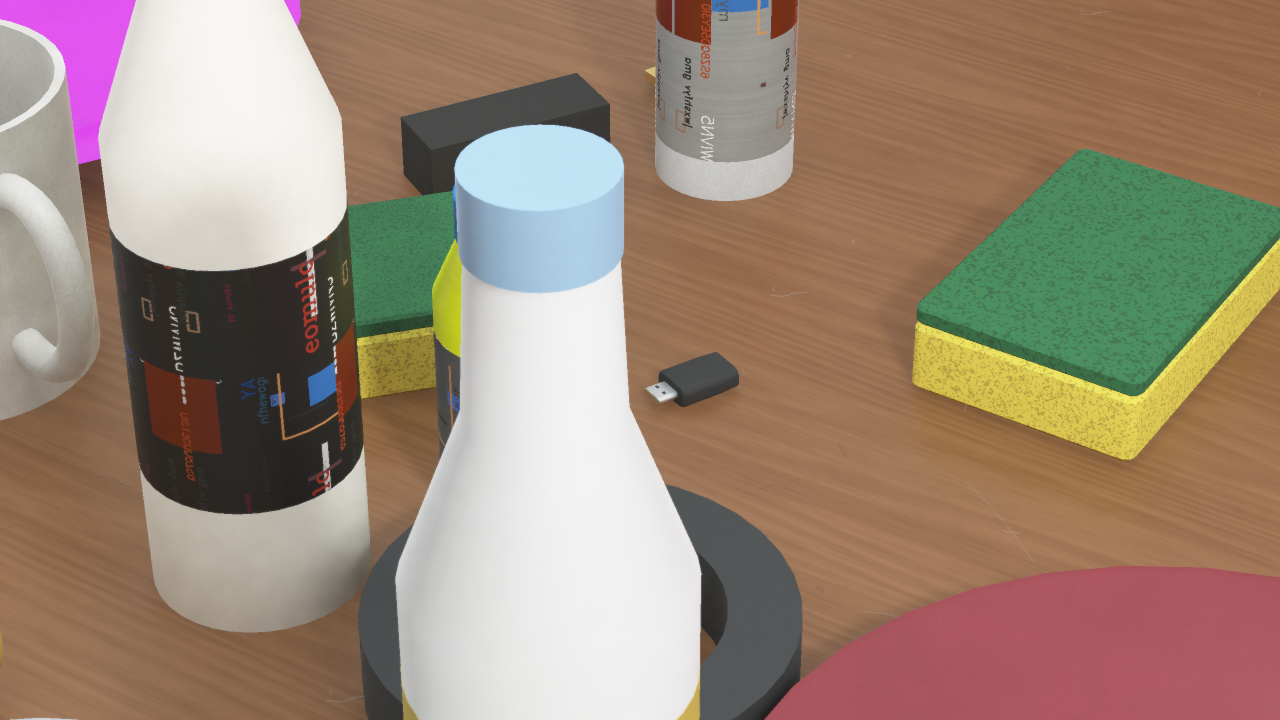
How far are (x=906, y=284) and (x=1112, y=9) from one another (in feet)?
0.691

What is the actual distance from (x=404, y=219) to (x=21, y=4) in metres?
0.250

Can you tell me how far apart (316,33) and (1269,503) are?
16.22 inches

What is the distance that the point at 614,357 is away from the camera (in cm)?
50.7

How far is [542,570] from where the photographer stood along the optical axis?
0.515 metres

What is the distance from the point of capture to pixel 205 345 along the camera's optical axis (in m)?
0.692

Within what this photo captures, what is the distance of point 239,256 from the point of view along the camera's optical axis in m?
0.678

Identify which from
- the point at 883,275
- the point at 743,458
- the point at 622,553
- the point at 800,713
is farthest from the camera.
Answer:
the point at 883,275

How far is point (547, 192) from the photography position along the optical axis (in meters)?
0.486

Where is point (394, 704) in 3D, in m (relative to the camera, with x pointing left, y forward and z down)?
(0.061, 0.689, 0.085)

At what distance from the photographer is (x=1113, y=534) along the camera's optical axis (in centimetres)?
78.0

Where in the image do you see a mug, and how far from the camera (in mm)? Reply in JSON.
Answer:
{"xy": [40, 230], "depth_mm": 769}

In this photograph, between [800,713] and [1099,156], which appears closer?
[800,713]

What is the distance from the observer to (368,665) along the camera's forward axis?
2.293 feet

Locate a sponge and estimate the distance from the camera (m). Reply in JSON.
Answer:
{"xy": [1099, 302], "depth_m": 0.823}

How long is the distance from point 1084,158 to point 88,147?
32.9 centimetres

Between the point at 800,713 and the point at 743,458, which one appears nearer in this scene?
the point at 800,713

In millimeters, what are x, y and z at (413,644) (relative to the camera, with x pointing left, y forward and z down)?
(44, 535, 55)

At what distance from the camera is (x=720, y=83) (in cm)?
90.2
